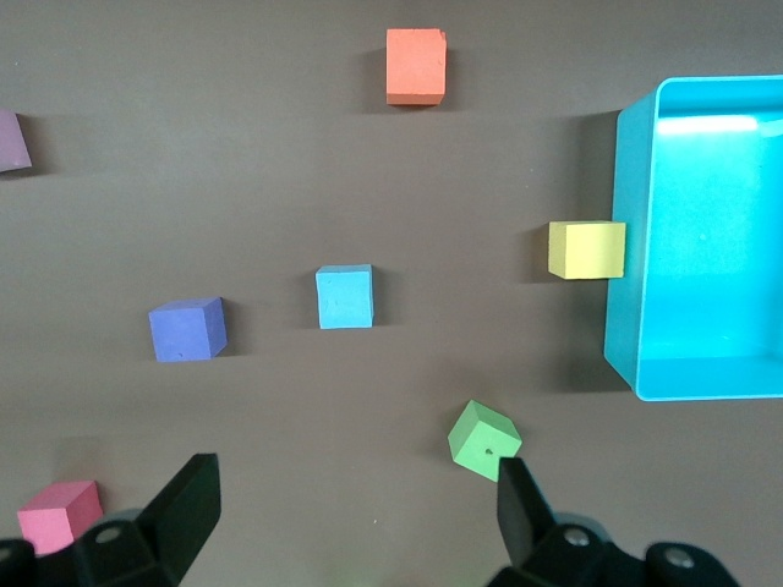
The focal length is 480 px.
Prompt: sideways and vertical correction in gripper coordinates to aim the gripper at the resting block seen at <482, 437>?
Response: Right by 11.7 centimeters; down by 15.1 centimeters

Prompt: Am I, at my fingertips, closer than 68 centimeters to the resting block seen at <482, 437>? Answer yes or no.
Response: Yes

